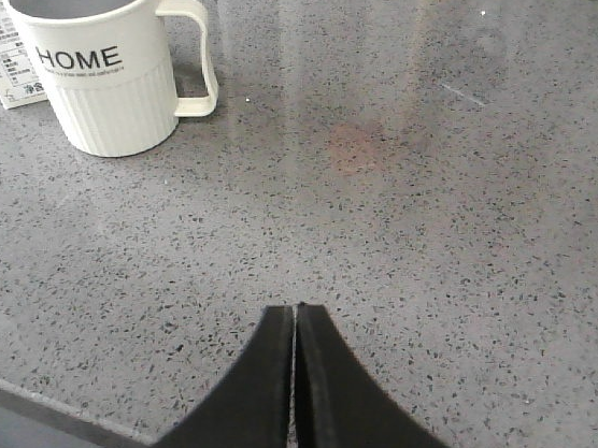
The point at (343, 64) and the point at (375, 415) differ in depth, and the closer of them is the point at (375, 415).
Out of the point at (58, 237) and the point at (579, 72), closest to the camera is the point at (58, 237).
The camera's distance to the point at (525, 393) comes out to 9.4 inches.
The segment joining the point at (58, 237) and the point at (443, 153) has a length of 9.6 inches.
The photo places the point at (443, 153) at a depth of 13.7 inches.
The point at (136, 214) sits 12.4 inches from the camera.
